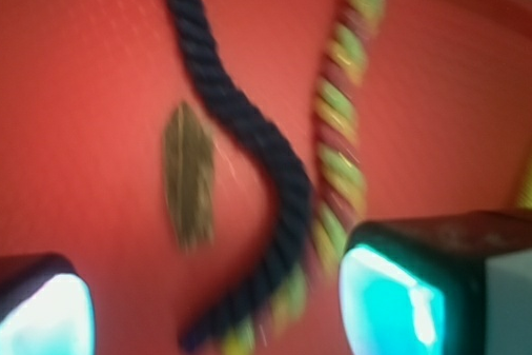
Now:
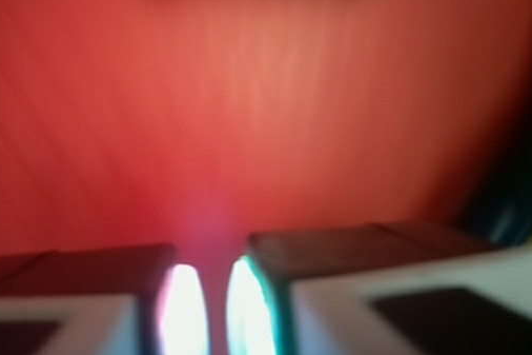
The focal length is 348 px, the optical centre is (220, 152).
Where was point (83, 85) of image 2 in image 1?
[20, 220]
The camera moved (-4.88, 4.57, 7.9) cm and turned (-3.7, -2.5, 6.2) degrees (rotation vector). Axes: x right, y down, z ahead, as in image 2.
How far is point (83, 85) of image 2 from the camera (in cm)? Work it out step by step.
Same point in image 1: (20, 220)
Lens distortion: too large to triangulate
Depth: about 8.0 cm
